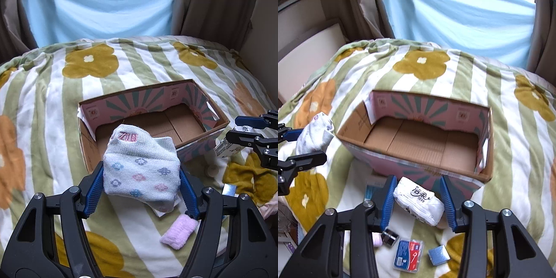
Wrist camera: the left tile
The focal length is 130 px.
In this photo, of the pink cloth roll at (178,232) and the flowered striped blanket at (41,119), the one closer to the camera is the pink cloth roll.
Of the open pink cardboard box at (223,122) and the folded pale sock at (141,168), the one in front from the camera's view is the folded pale sock.
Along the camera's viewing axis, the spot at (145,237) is 0.248 meters out.
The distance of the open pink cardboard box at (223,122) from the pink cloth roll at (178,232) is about 0.273 meters.
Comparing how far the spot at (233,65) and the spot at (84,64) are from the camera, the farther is the spot at (233,65).
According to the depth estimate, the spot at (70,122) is 0.349 meters from the camera.
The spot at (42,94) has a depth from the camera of 0.331 meters.
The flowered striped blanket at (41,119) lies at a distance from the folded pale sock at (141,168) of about 0.390 meters.
